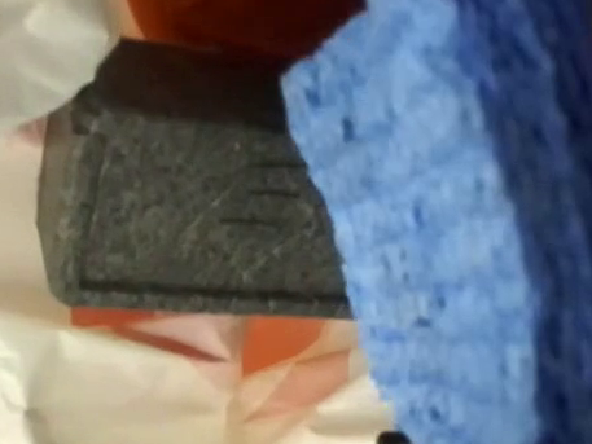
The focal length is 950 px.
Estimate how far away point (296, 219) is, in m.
0.195
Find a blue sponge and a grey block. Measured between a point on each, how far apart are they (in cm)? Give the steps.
Blue sponge: at (468, 71), depth ~ 9.3 cm
Grey block: at (187, 227), depth ~ 19.1 cm
Difference in the image plane ~ 3.6 cm
Depth difference = 19.1 - 9.3 = 9.8 cm
Straight-line distance = sqrt(difference in the image plane**2 + depth difference**2) = sqrt(3.6**2 + 9.8**2) = 10.4 cm
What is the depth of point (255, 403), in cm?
27.3
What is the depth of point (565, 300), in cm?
9.5
